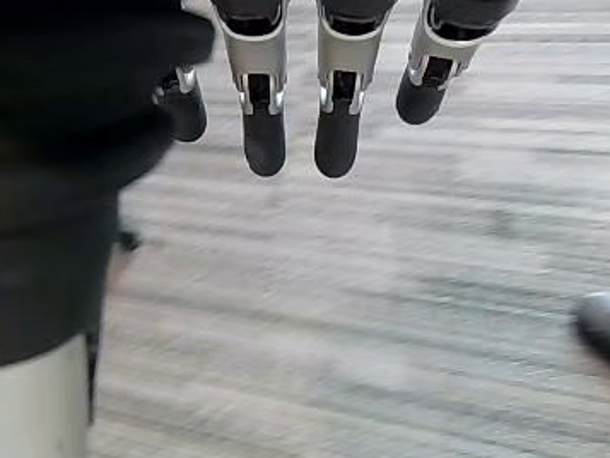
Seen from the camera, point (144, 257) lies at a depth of 68.8 cm.
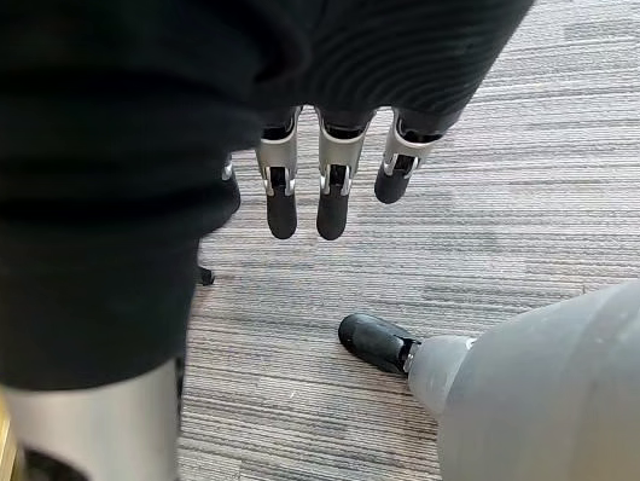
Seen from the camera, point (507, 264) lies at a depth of 52.6 cm.
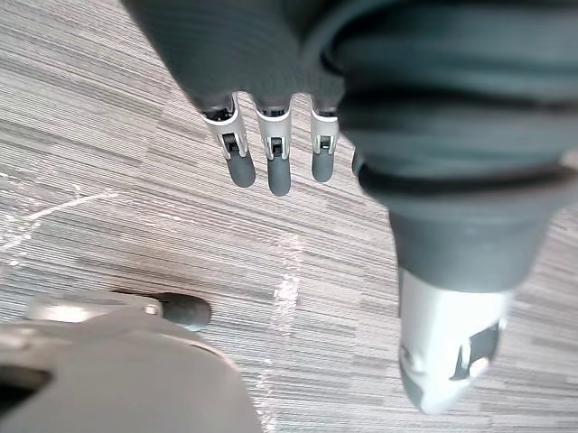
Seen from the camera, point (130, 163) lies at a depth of 52.1 cm.
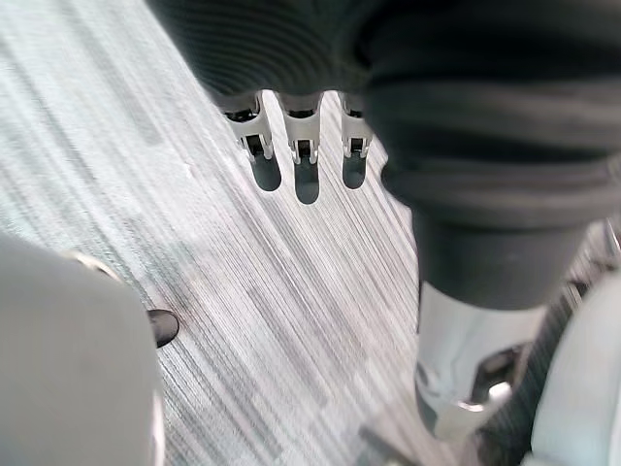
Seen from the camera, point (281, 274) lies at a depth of 61.4 cm.
